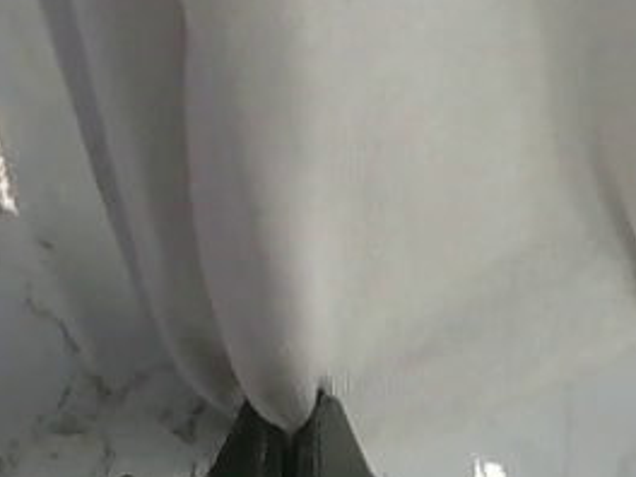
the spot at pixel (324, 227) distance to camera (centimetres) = 13.8
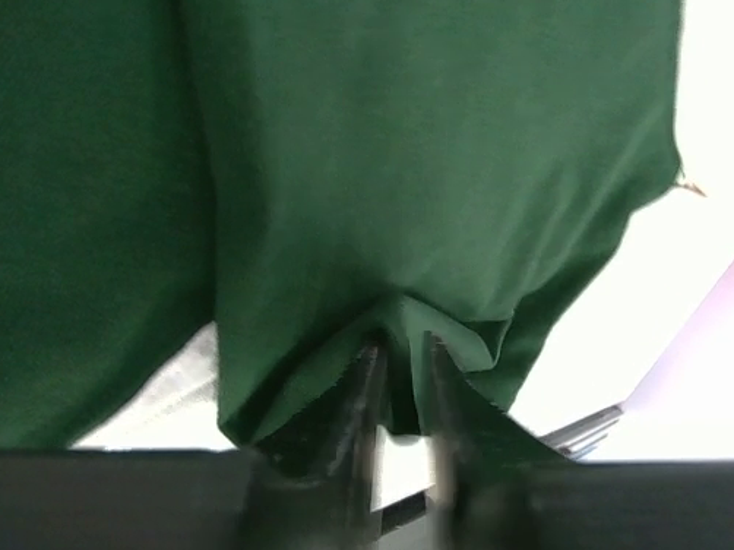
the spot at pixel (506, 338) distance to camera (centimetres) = 26.1
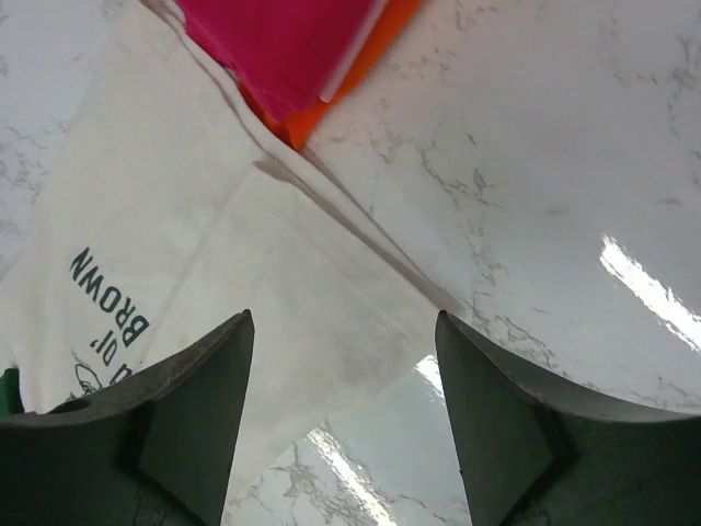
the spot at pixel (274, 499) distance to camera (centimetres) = 30.3
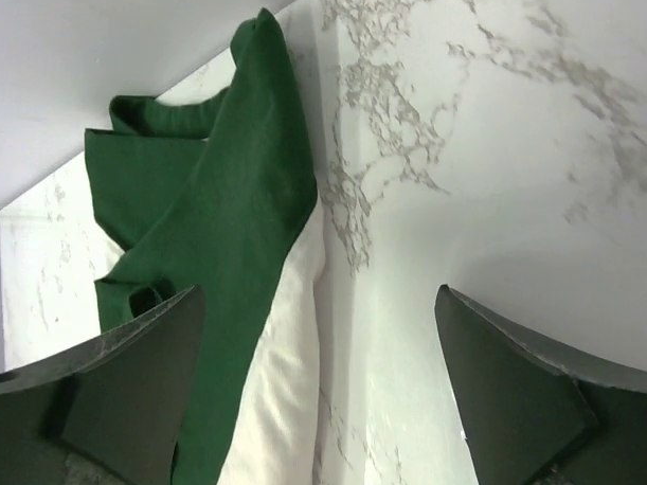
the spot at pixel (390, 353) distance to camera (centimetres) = 17.4
